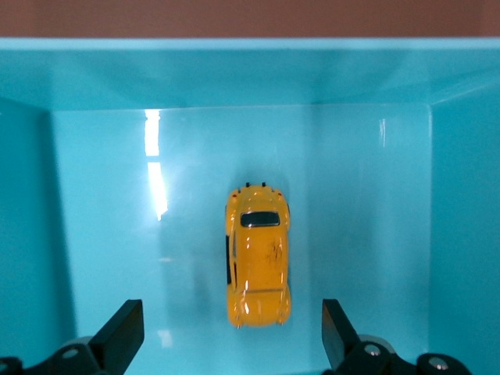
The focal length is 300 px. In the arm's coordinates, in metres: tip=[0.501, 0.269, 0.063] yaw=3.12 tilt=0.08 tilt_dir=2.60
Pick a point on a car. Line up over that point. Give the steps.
Car: at (258, 210)
Where the gripper would land: (232, 277)
Gap right in the image ≈ 0.017 m
Gap up in the image ≈ 0.043 m
Image right, in the arm's axes = (cos(yaw), sin(yaw)) = (cos(3.12), sin(3.12)) = (-1.000, 0.022)
Image up, in the arm's axes = (-sin(yaw), cos(yaw)) = (-0.022, -1.000)
Move = gap right * image right + gap up * image up = 0.017 * (-1.000, 0.022) + 0.043 * (-0.022, -1.000) = (-0.018, -0.043) m
New position = tip + move = (0.501, 0.269) + (-0.018, -0.043) = (0.483, 0.226) m
Distance to move = sqrt((-0.018)^2 + (-0.043)^2) = 0.047 m
Lined up before the move (within 0.02 m)? 0.047 >= 0.02, so no
